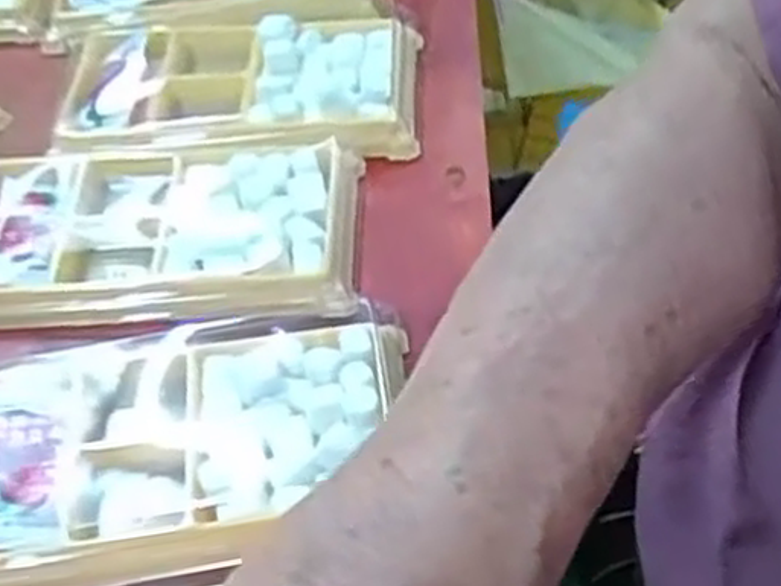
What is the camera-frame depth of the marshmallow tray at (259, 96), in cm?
42.2
